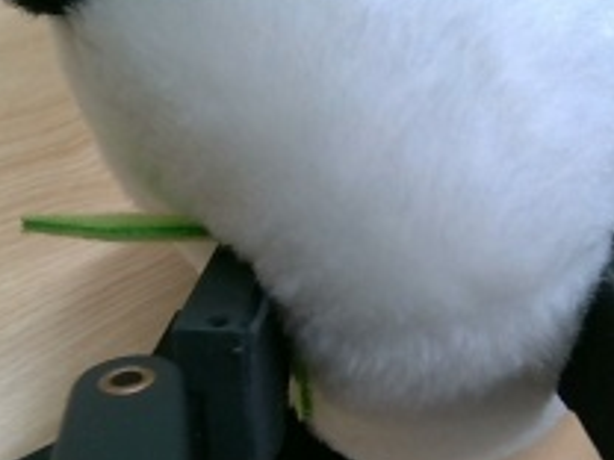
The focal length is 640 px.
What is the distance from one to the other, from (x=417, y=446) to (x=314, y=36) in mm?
61

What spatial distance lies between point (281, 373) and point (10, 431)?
0.089 metres

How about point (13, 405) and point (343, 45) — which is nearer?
point (343, 45)

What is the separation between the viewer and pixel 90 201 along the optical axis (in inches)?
7.48

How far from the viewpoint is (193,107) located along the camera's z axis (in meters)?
0.091

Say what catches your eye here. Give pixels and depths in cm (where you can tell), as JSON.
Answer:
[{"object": "white fur", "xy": [394, 131], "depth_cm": 8.4}, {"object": "thin green strand", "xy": [101, 222]}]

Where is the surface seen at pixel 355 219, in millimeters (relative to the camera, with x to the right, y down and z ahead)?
(7, -1, 89)

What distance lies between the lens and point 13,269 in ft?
0.560

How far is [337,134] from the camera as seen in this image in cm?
8.6

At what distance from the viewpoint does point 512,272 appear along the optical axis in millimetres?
91

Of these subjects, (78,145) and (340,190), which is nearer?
(340,190)

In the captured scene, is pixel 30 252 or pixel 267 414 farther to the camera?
pixel 30 252

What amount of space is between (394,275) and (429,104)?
2.5 cm

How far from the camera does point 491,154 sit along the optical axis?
8.5 centimetres

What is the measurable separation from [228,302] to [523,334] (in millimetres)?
39

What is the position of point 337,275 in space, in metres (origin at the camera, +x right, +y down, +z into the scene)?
(0.005, 0.007, 0.092)

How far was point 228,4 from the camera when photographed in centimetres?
8.3

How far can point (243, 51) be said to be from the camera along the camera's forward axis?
8.5 centimetres
